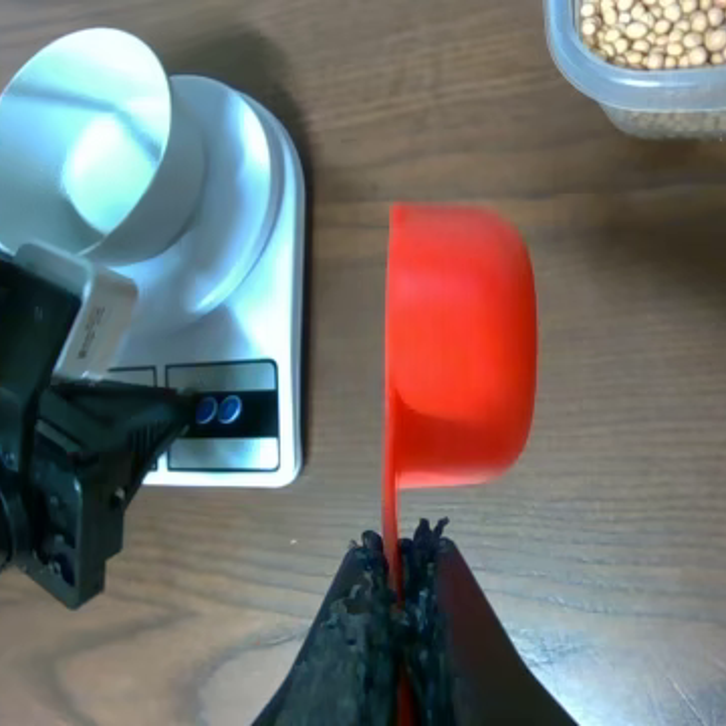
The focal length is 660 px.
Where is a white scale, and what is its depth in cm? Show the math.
Position in the image: (212, 339)
Endpoints: (205, 484), (210, 78)
Size in pixels = √((210 - 205)² + (484 - 78)²) = 406 px
Actual size ≈ 21.2 cm
Depth = focal length × actual size / size in pixels = 660 × 21.2 / 406 = 34.5 cm
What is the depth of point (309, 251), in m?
0.351
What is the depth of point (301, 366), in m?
0.341
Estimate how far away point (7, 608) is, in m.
0.383
